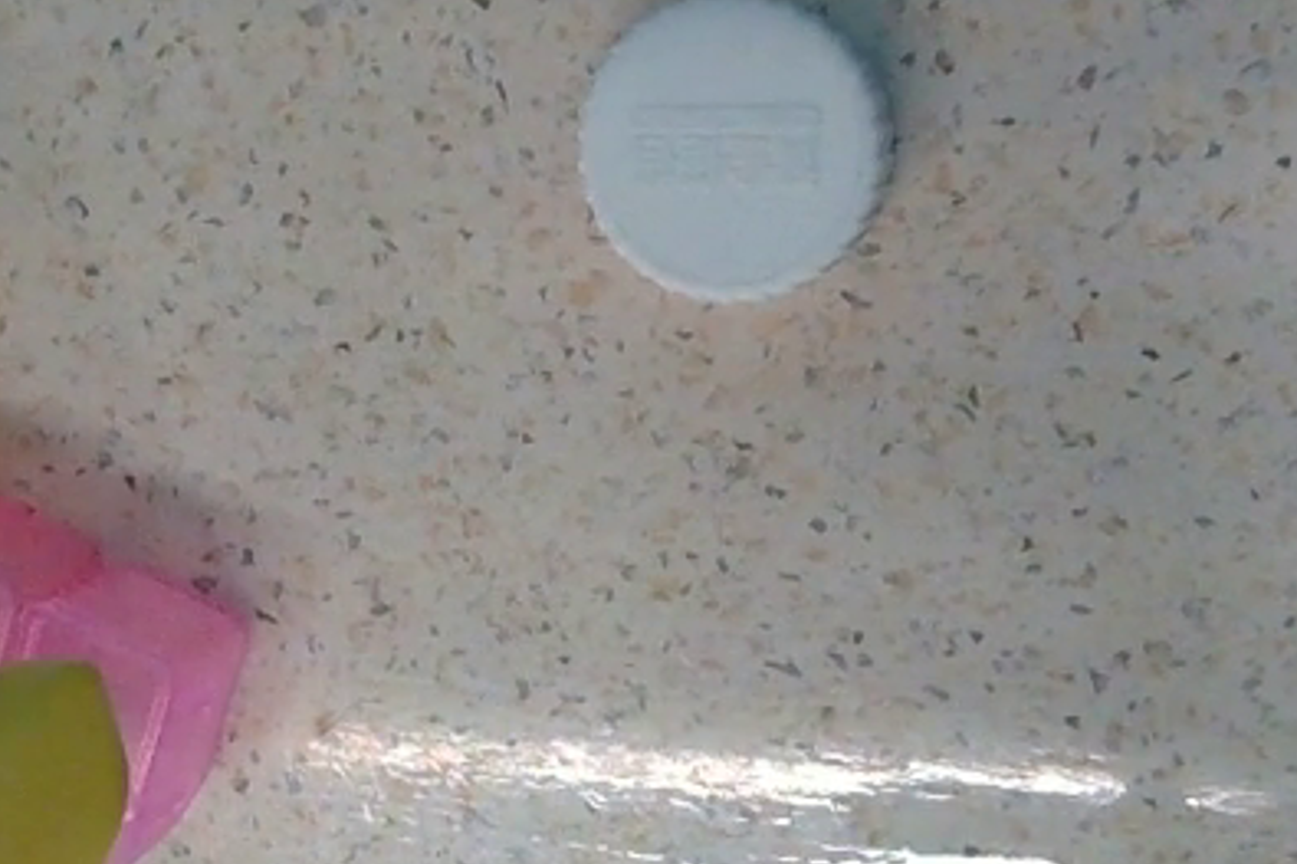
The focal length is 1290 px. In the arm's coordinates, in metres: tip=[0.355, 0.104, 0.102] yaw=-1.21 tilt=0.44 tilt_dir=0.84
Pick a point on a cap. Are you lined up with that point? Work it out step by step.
Cap: pixel (737, 146)
Going straight down, the gripper lands at: (883, 442)
Error right in the image ≈ -0.019 m
Error up in the image ≈ 0.043 m
Image right, in the arm's axes = (cos(yaw), sin(yaw)) = (cos(-1.21), sin(-1.21)) = (0.353, -0.936)
Image up, in the arm's axes = (-sin(yaw), cos(yaw)) = (0.936, 0.353)
Move = error right × image right + error up × image up = -0.019 × (0.353, -0.936) + 0.043 × (0.936, 0.353) = (0.034, 0.033) m
Goal = tip + move = (0.355, 0.104) + (0.034, 0.033) = (0.389, 0.137) m
Length of the move = √(0.034² + 0.033²) = 0.047 m
Lined up (within 0.02 m)? 0.047 ≥ 0.02, so no
